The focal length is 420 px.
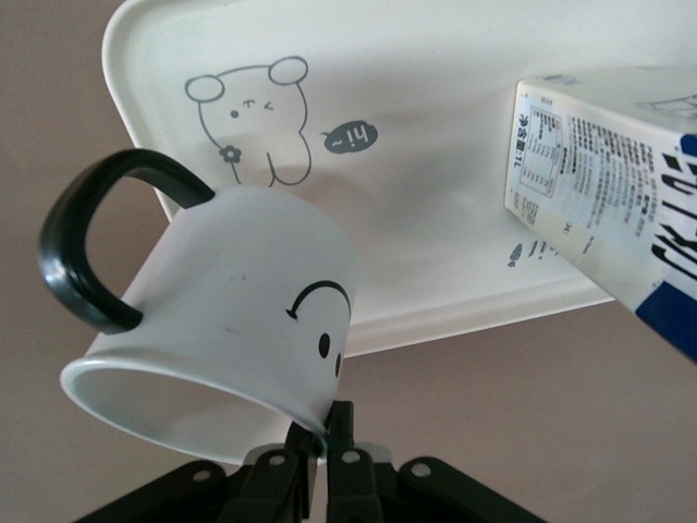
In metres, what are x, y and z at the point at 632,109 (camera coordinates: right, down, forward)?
(0.106, -0.059, 0.158)

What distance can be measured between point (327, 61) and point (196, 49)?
60 mm

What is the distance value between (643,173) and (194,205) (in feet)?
0.527

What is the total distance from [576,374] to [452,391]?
0.335ft

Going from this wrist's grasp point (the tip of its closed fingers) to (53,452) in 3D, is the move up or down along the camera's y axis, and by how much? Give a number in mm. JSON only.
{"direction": "down", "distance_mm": 81}

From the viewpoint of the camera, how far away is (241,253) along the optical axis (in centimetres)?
13.5

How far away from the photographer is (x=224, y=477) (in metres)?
0.111

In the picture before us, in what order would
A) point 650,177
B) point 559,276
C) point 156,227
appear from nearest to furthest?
point 650,177
point 156,227
point 559,276

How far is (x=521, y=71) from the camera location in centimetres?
21.2

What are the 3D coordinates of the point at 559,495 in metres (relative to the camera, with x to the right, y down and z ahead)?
(0.214, 0.236, 0.431)

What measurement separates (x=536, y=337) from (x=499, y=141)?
0.156 metres

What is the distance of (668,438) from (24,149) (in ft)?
1.800

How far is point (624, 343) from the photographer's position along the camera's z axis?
32.5 centimetres

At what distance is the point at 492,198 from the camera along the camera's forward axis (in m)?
0.248

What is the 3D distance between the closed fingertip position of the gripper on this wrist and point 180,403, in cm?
5.8

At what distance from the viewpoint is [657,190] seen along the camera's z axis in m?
0.147

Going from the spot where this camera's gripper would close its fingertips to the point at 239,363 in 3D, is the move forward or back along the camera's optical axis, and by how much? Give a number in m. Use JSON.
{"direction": "back", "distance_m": 0.050}

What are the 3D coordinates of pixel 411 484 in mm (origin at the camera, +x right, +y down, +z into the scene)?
(15, 54, 105)

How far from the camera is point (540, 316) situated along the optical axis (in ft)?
0.940

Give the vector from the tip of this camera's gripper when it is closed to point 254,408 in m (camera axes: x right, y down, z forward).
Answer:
(-0.030, -0.003, 0.011)

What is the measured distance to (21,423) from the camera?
30.3 centimetres

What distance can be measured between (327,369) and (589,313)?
244 mm

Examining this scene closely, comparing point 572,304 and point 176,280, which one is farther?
point 572,304

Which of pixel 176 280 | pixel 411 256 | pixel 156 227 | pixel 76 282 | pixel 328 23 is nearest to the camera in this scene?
pixel 76 282

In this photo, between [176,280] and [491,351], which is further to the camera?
[491,351]

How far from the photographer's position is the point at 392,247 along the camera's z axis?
0.847 ft

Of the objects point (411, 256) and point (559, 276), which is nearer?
point (411, 256)
